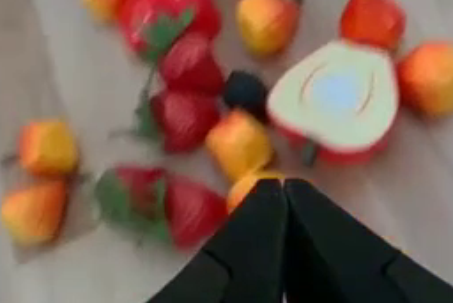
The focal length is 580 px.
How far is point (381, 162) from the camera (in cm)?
26.1
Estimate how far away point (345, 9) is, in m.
0.27
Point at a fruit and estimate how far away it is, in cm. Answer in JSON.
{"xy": [434, 73], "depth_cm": 24.3}
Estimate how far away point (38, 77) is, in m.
0.34
